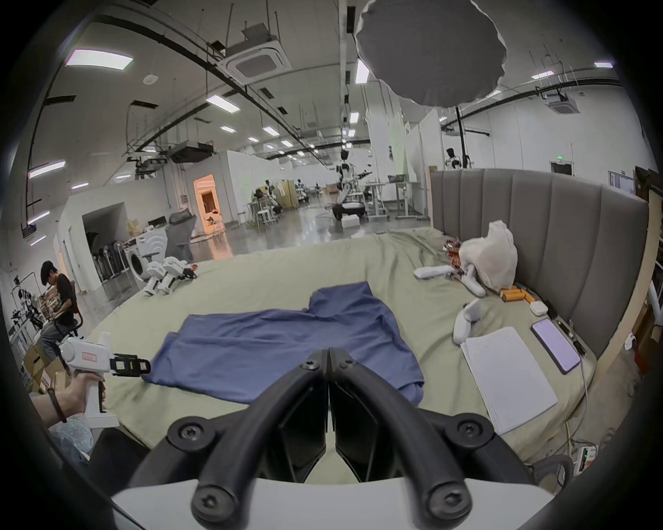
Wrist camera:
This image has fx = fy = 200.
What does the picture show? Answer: A gripper's wide-angle view of a bed with a blue garment and various small items on it, inside a large white-walled workspace.
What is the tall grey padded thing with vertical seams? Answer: A headboard
Can you tell me whether the blue shirt seen at <279, 343> or the spot at <273, 365> is closer to the camera? Answer: The spot at <273, 365>
Does the spot at <282, 130> appear deeper in the image than the spot at <219, 365>? Answer: Yes
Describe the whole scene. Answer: Black gripper jaws reach over a bed with a pale green sheet, where a blue garment lies spread out near a white plastic bag, some papers and a phone-like device. At the left, a hand holds a white and black gripper device, and a person in a dark cap sits further back. Beyond the bed is a large, bright room with white walls, ceiling lights and assorted equipment.
